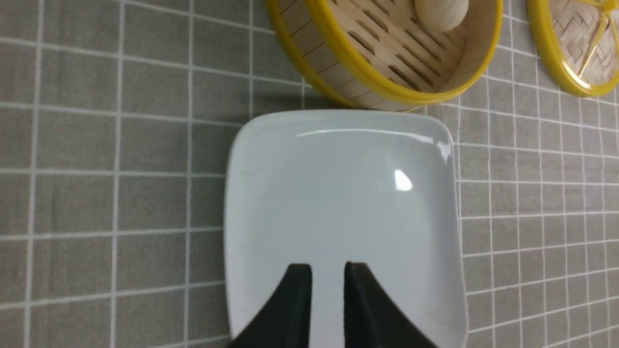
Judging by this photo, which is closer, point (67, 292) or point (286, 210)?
point (67, 292)

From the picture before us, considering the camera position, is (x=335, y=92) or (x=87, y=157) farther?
(x=335, y=92)

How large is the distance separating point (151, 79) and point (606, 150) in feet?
2.116

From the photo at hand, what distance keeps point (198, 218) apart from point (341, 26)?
0.194 meters

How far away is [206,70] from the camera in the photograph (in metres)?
0.336

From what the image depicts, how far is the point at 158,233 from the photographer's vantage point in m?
0.310

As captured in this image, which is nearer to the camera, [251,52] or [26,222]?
[26,222]

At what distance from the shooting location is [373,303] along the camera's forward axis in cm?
9.2

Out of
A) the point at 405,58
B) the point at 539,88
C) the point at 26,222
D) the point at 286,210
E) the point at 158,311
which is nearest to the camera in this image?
the point at 26,222

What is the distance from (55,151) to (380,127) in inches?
10.12

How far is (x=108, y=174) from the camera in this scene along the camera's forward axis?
0.296 m

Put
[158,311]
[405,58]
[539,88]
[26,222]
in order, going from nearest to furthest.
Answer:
[26,222] → [158,311] → [405,58] → [539,88]

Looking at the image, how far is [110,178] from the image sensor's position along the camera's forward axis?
29.6 centimetres

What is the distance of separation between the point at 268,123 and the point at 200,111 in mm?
51

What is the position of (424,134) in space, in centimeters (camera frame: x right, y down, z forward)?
(10.8, -4.3, 41.8)

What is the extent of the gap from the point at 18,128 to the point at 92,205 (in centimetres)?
6.4

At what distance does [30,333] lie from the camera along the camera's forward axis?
0.878 feet

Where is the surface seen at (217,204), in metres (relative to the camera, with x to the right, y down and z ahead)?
(-0.072, 0.019, 0.334)

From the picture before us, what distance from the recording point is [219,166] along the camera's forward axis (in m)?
0.336

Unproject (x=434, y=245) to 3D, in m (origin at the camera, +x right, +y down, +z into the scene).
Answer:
(0.120, 0.065, 0.429)

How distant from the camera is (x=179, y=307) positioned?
31.5 cm

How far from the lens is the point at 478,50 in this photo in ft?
1.343

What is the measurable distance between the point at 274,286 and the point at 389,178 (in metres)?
0.149
